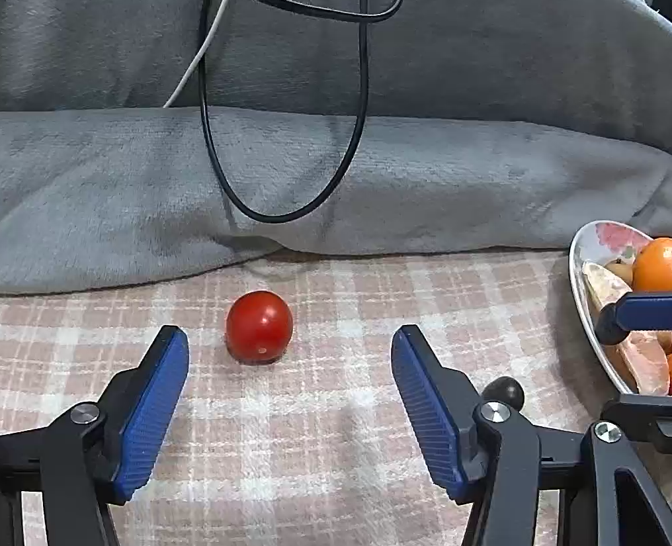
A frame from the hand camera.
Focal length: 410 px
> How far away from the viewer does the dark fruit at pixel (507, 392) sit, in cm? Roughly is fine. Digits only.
18
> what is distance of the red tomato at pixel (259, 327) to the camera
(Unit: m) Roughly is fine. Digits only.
0.18
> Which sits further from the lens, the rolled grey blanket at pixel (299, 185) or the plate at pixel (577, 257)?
plate
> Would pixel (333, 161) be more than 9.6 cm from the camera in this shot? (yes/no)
Yes.
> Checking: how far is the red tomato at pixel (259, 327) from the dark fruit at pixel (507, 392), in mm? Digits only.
124
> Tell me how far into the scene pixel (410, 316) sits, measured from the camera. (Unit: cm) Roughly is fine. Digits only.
23
